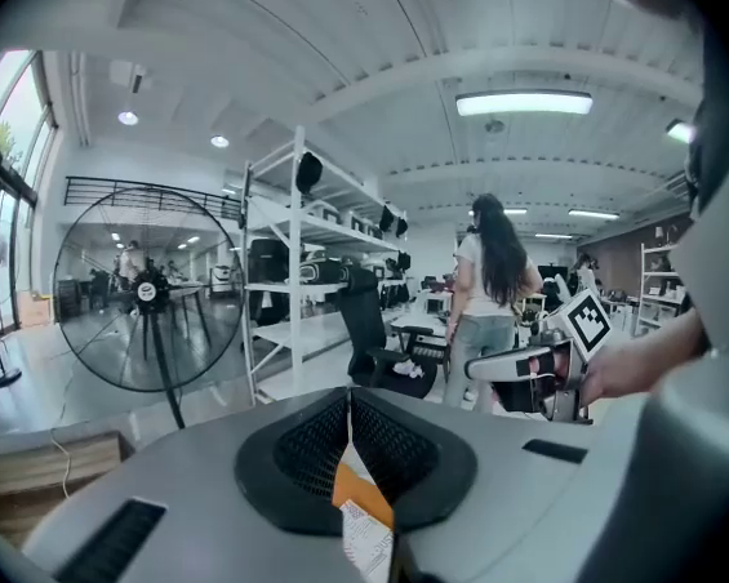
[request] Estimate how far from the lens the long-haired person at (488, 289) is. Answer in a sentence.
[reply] From where the picture was taken, the long-haired person at (488, 289) is about 0.96 m away.
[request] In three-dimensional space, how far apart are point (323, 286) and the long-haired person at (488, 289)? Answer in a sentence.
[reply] The real-world distance between point (323, 286) and the long-haired person at (488, 289) is approximately 0.96 m.
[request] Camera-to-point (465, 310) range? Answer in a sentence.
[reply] Point (465, 310) has a depth from the camera of 1.02 m.
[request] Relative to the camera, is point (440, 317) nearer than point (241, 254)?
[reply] No.
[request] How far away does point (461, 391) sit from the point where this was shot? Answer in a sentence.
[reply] In camera coordinates, point (461, 391) has a depth of 1.06 m.
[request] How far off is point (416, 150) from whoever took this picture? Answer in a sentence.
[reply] Point (416, 150) is at a depth of 2.44 m.
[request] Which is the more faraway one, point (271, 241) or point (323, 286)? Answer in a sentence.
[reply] Looking at point (271, 241) and point (323, 286), the one further back is point (271, 241).
